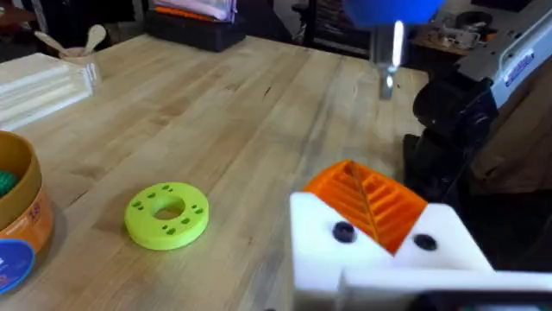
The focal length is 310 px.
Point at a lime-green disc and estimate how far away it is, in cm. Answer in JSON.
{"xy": [161, 234], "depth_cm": 31.8}
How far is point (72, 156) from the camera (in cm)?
43.0
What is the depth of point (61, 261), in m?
0.305
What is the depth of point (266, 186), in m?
0.423
